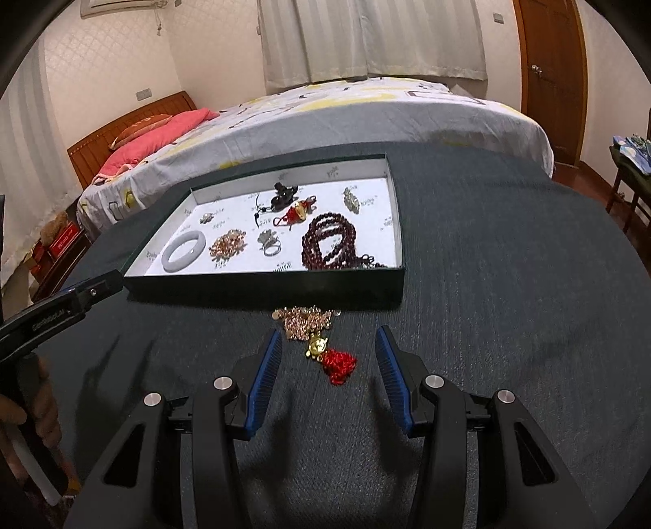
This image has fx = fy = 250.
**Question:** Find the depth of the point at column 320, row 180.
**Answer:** 13.2 inches

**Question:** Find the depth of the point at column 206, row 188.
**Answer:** 14.4 inches

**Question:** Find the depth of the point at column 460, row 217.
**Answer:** 9.4 inches

